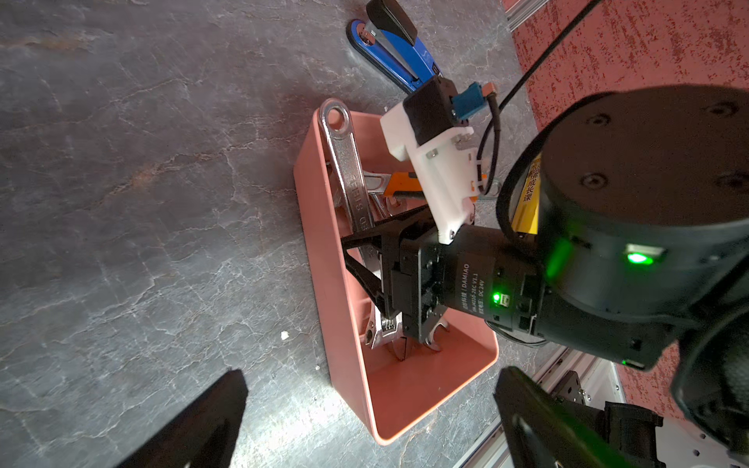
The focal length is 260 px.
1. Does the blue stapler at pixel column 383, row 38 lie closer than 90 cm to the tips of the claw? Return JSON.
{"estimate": true}
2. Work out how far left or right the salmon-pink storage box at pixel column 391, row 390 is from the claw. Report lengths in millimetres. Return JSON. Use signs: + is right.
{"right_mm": 17}
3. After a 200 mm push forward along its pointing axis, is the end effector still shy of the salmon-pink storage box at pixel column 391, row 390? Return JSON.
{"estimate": false}
